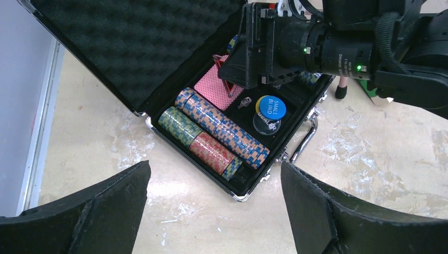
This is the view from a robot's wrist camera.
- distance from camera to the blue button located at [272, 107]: 408 millimetres
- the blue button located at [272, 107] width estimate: 49 millimetres
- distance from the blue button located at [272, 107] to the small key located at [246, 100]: 51 millimetres
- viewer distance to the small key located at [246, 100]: 424 millimetres
